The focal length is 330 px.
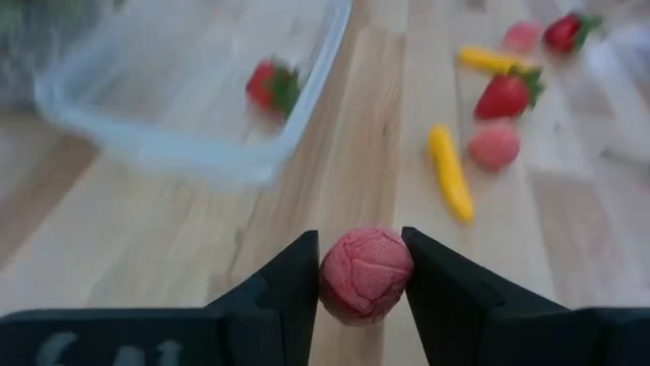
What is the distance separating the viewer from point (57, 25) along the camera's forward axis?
0.168 meters

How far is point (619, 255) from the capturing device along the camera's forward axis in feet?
0.608

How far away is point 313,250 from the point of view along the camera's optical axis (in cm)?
8.9

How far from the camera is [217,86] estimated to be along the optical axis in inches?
9.32

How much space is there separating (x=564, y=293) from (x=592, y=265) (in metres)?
0.029

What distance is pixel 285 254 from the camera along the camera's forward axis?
85 mm

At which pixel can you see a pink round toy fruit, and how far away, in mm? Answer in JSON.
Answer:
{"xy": [366, 273], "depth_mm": 84}

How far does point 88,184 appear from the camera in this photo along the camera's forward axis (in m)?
0.179

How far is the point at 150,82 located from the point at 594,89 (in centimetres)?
36.5

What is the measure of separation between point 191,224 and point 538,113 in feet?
0.869

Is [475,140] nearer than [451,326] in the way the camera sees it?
No

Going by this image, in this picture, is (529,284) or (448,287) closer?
(448,287)

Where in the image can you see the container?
(174, 153)

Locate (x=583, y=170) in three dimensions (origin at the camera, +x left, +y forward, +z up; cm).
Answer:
(-17.6, 22.4, 1.1)

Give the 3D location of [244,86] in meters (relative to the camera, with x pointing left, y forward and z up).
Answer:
(0.061, 0.240, 0.073)

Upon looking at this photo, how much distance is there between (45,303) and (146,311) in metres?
0.152

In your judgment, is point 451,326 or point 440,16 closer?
point 451,326

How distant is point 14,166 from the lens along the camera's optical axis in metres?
0.182

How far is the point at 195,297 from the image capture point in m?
0.150
